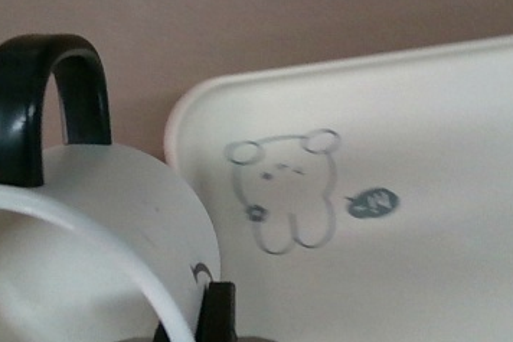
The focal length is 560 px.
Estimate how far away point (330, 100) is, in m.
0.30
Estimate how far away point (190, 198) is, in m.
0.16
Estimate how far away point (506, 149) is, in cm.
30.3
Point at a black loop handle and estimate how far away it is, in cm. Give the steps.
Pixel: (18, 69)
Edge pixels: (41, 35), (41, 183)
Apparent size = 183 - 35 = 148 px
Real size ≈ 3.3 cm
Distance = focal length · real size / apparent size = 560 · 3.3 / 148 = 12.5 cm
